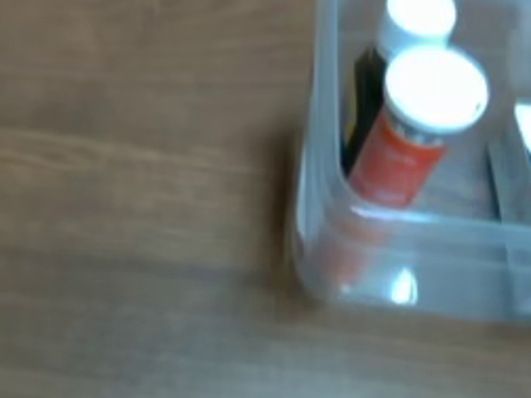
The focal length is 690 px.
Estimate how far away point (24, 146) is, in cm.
36.7
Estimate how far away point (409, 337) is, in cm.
33.7
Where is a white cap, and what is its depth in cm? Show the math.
Location: (435, 74)
Opposite edges: (386, 90), (487, 90)
Size in the image = 487 - 386 = 101 px
Real size ≈ 3.4 cm
Depth = focal length · real size / size in the image = 690 · 3.4 / 101 = 23.2 cm
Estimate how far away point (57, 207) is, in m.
0.352
